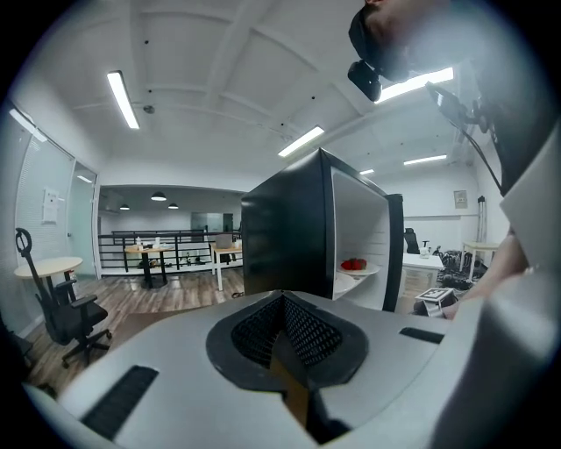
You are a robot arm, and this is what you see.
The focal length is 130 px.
(1) Say how far the surface at <248, 289> is from the surface at <379, 304>. In metres, please. Tell me briefly.
Solution: About 0.50 meters apart.
(2) How far are the surface at <266, 173> and the surface at <209, 148> from each other? In metres, please. Tell me briefly.
Solution: About 1.75 meters apart.
(3) Depth to the surface at <260, 202>, please. In metres, please. Tell me briefly.
Solution: Looks like 0.32 meters.
(4) Estimate depth: the surface at <212, 217>. In metres, please. Answer in a sentence.
Solution: The camera is 3.98 meters from the surface at <212, 217>.
(5) Estimate how far from the lens the surface at <209, 148> is. In metres, please. Tell me briefly.
Solution: 2.88 meters from the camera.
(6) I'd like to know the distance between the surface at <260, 202> and the surface at <212, 217>. In metres, please. Tell me briefly.
Solution: approx 4.24 meters
(7) Is it more than 0.3 meters from the camera to the surface at <379, 304>? Yes or no?
Solution: Yes
